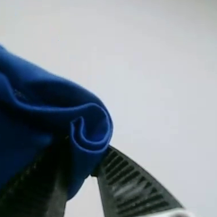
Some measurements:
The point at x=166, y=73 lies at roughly 0.438 m from the camera.
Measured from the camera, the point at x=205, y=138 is 0.373 m away.
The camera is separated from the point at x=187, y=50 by 0.471 m.
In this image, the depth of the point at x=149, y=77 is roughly 0.434 m.
